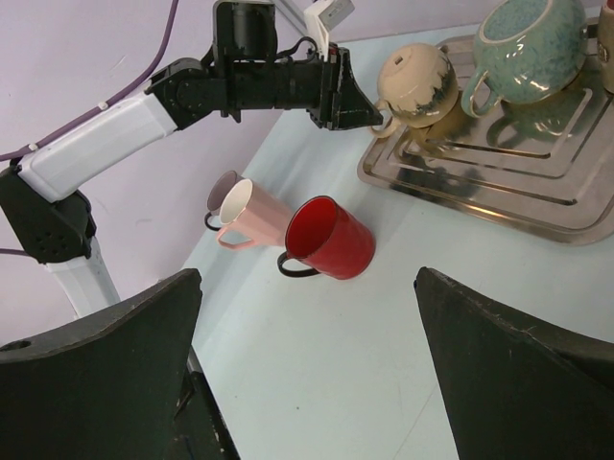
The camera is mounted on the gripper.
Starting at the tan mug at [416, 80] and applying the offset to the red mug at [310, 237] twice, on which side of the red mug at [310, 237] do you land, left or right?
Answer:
left
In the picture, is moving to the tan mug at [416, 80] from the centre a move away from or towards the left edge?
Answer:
away from
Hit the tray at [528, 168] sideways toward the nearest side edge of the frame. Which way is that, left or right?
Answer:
right
